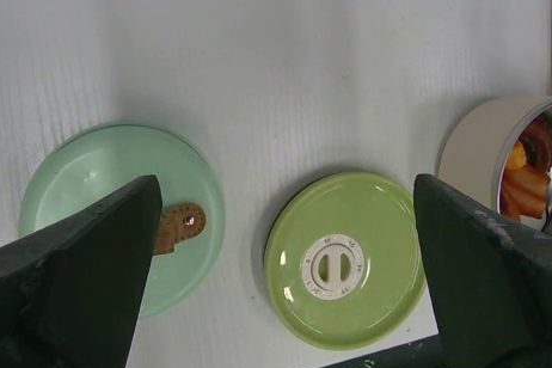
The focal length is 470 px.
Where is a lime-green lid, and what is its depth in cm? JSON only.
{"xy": [344, 264], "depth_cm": 29.7}
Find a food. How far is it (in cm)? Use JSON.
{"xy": [532, 154], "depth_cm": 32.8}
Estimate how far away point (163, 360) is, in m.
0.276
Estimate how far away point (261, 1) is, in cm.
28.0
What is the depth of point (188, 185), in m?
0.255
